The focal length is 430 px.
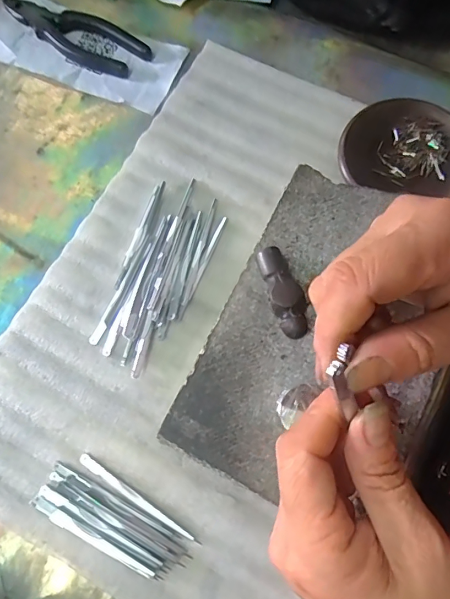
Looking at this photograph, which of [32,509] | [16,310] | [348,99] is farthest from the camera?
[348,99]

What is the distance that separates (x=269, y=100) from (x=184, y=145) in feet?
0.32

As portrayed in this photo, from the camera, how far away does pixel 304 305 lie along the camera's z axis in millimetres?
289

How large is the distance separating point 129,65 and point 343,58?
0.713ft

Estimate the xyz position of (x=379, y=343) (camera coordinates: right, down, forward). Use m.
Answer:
(0.056, 0.016, 0.159)

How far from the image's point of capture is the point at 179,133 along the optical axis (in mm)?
418

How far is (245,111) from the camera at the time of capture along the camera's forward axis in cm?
42.6

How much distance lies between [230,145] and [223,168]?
2.7cm

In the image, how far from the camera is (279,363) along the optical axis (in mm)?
296

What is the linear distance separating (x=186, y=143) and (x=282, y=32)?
0.16 m

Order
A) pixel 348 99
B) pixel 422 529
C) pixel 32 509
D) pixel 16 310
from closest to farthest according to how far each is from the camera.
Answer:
pixel 422 529, pixel 32 509, pixel 16 310, pixel 348 99

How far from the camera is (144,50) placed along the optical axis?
442 millimetres

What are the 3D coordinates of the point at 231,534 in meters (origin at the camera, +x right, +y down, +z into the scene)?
(0.004, 0.173, 0.317)

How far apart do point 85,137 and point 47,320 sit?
0.603 ft

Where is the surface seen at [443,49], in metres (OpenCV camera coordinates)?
(0.223, -0.255, 0.449)

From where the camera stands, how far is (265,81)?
435 millimetres

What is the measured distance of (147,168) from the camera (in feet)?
1.33

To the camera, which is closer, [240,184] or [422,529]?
[422,529]

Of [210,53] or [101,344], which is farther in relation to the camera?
[210,53]

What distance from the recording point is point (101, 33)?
1.489 ft

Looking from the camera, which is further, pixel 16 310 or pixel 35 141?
pixel 35 141

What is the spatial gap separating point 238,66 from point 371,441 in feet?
1.30

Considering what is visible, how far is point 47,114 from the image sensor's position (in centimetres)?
43.1
